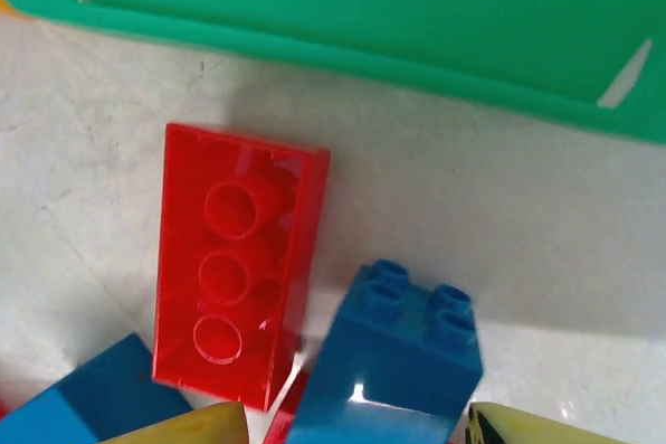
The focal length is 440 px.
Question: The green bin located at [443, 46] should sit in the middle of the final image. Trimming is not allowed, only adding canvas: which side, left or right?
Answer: Right.

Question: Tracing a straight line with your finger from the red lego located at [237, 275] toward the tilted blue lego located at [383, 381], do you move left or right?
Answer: Right.

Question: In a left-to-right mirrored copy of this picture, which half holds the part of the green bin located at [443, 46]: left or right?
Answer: Left.

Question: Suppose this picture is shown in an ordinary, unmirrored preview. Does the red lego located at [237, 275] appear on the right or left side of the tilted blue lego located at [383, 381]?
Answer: Left.

